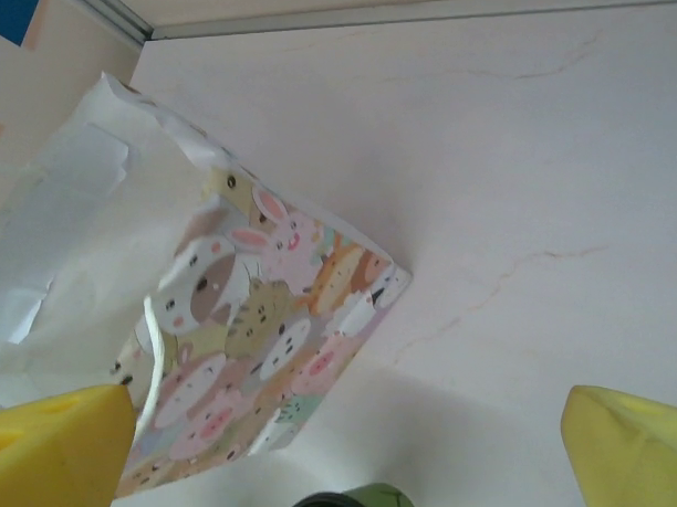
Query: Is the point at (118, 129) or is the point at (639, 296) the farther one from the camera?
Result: The farther one is the point at (639, 296).
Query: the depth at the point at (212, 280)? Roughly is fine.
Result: Maybe 195 millimetres.
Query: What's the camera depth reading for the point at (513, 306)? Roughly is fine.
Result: It's about 359 millimetres away.
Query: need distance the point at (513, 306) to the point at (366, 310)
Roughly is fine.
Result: That's roughly 123 millimetres.
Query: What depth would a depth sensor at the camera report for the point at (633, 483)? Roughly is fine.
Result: About 72 millimetres.
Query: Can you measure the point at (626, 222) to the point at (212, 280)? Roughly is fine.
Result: Straight line: 317 millimetres.
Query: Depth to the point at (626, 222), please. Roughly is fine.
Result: About 336 millimetres.
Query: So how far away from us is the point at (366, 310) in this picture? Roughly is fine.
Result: 373 millimetres.
